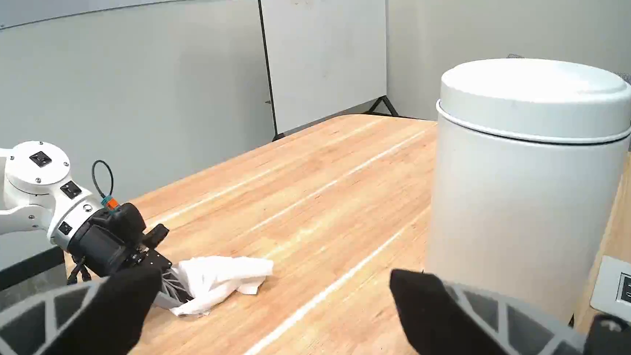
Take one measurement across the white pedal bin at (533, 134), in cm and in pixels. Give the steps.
Real size ≈ 15.2 cm
Edges: (436, 163), (612, 202)
Apparent size = √((612 − 436)² + (202 − 163)²) = 180 px
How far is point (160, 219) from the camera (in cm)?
67.9
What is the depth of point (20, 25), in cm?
147.3
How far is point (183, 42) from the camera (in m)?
2.02
